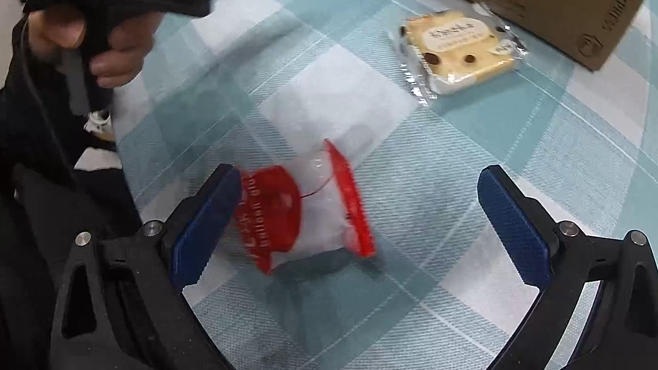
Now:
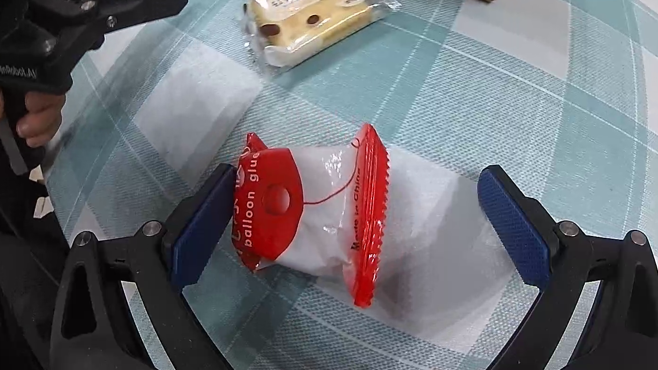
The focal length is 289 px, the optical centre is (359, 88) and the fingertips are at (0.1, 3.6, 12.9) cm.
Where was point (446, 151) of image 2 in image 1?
[556, 189]
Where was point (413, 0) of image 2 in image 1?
[539, 58]
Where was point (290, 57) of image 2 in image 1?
[448, 88]
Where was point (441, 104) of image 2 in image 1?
[556, 150]
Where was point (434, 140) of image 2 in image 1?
[549, 178]
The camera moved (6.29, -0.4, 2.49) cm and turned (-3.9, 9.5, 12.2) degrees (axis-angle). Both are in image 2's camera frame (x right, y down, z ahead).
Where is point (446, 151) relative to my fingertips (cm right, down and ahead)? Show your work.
Same point in image 1: (556, 189)
Lens distortion: too large to triangulate
Depth ≈ 13.6 cm
Right of the camera ≈ 4.3 cm
Down from the camera ≈ 3.1 cm
From the fingertips = (right, down, depth) - fingertips = (4.3, 3.1, 13.6) - (0.1, 3.6, 12.9) = (4.2, -0.5, 0.7) cm
Would closing now pinch that exact spot? maybe
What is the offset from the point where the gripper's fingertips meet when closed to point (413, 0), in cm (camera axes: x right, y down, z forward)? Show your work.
Same point in image 1: (539, 58)
Lens distortion: too large to triangulate
Depth ≈ 19.0 cm
Right of the camera ≈ 3.7 cm
Down from the camera ≈ -6.0 cm
From the fingertips = (right, down, depth) - fingertips = (3.7, -6.0, 19.0) - (0.1, 3.6, 12.9) = (3.6, -9.6, 6.1) cm
Would closing now pinch that exact spot? no
